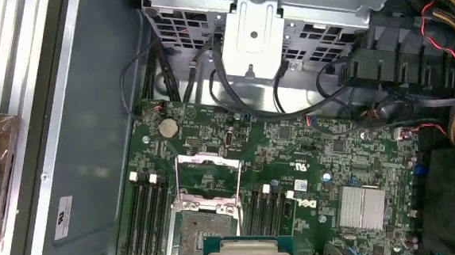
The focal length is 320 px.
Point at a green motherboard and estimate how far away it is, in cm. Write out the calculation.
Location: (211, 171)
Edges: (122, 204), (409, 196)
Size in the image = √((409 − 122)² + (204 − 196)²) = 287 px
Actual size ≈ 30.2 cm
Depth = focal length × actual size / size in the image = 320 × 30.2 / 287 = 33.7 cm
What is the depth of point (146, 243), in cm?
32.6
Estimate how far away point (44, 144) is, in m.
0.188
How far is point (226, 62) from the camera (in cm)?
25.7
